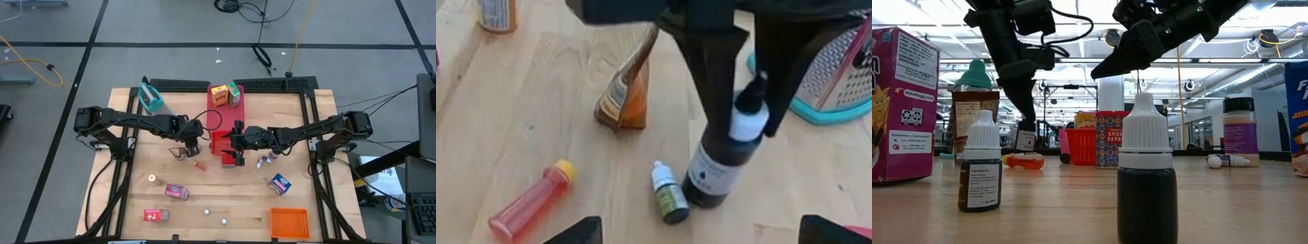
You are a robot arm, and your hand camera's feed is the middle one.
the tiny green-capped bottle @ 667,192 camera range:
29.0cm.
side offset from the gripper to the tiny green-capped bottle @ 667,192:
Left by 0.5cm.
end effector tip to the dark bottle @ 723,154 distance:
15.7cm.
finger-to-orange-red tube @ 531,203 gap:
17.7cm.
